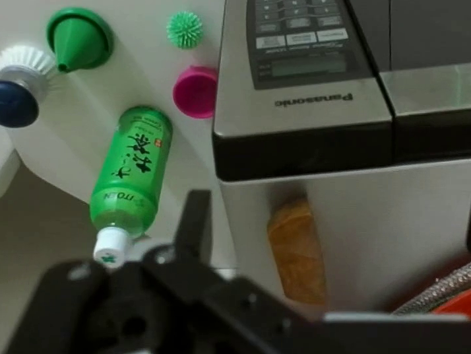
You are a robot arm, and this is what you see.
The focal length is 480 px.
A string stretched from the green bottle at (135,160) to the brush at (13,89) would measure 6 in.
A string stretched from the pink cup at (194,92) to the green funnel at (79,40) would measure 5 in.
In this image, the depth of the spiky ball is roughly 20 in.
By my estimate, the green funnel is 20 in from the camera.
